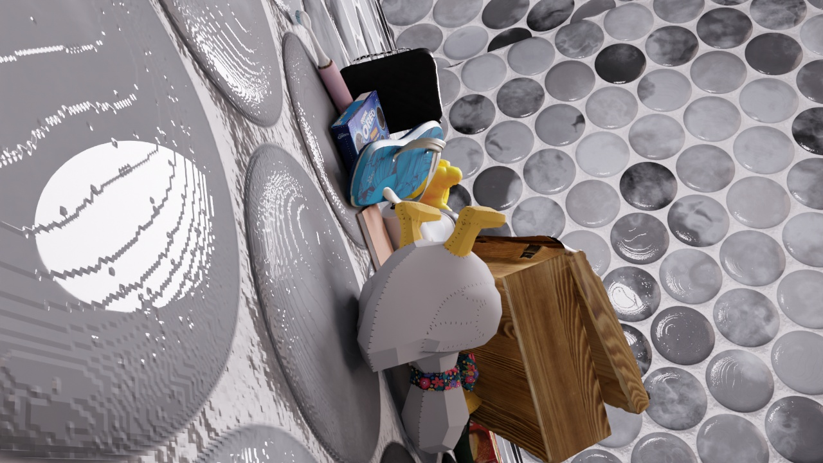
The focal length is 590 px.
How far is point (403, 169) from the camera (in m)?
0.783
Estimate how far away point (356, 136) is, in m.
0.796
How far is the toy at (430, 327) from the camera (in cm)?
60.6
